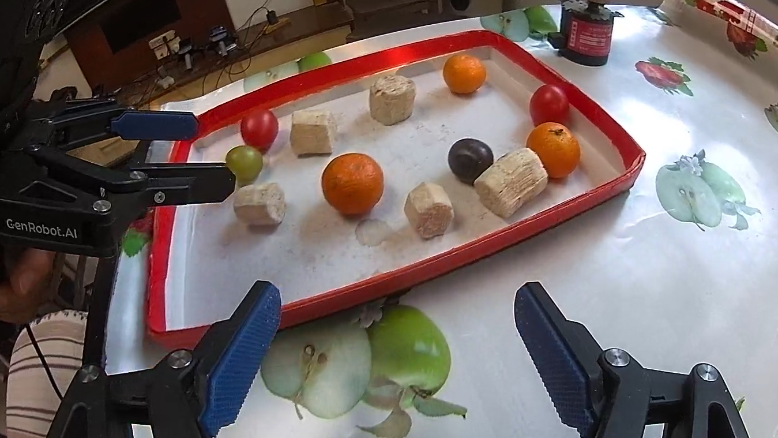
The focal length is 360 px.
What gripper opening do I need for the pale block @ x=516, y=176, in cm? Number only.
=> 2.8
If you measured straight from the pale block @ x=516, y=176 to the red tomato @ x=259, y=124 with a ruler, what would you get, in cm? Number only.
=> 18.7
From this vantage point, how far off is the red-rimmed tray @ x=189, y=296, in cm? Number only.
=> 18.4
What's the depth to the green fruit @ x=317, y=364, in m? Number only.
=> 0.154
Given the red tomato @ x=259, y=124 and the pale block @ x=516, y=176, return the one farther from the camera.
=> red tomato
